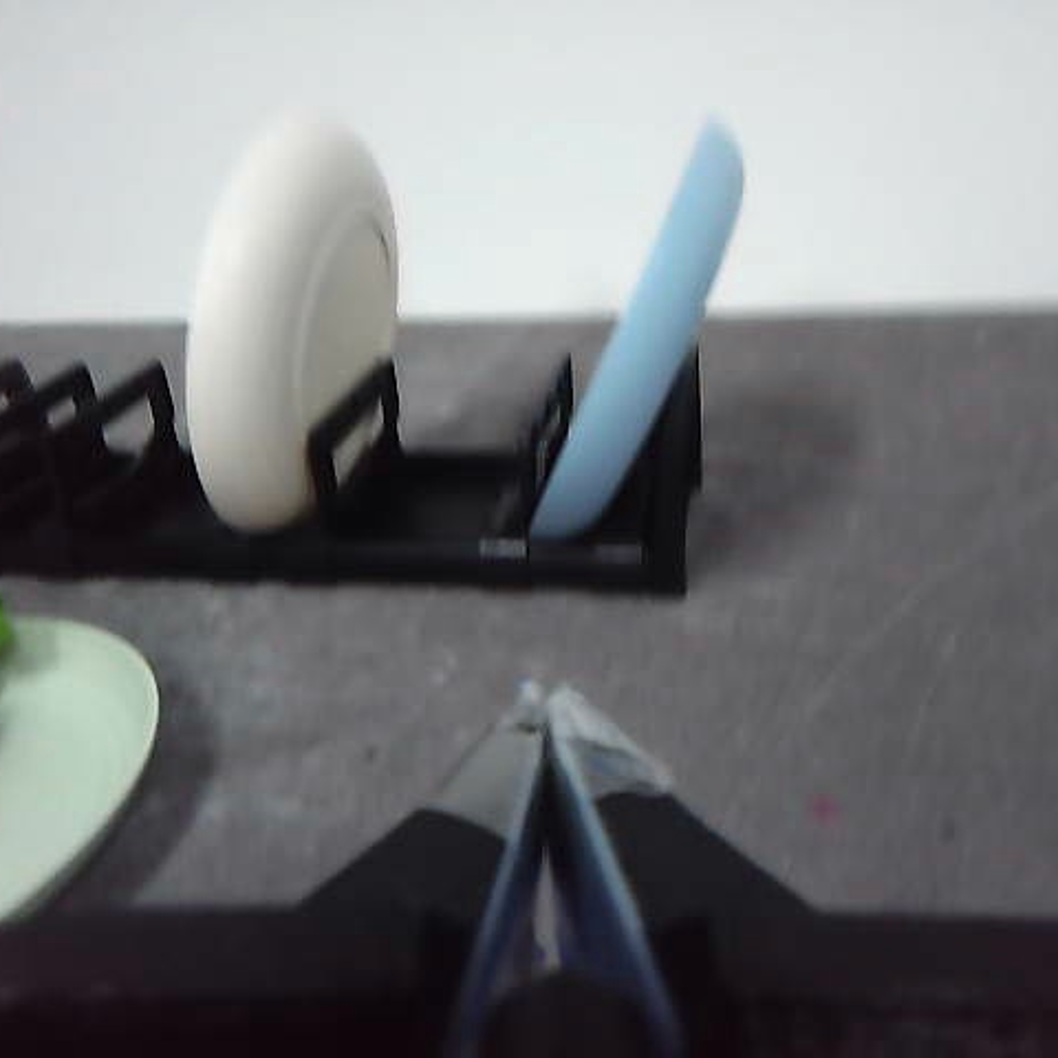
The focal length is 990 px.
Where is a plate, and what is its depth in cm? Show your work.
Location: (294, 309)
Opposite edges: (251, 529), (332, 123)
Apparent size = sqrt((332 - 251)^2 + (529 - 123)^2) = 414 px
Real size ≈ 18.0 cm
Depth = focal length * real size / apparent size = 990 * 18.0 / 414 = 43.0 cm
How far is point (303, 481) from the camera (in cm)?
45.4
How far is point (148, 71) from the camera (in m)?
0.776
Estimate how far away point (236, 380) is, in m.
0.396
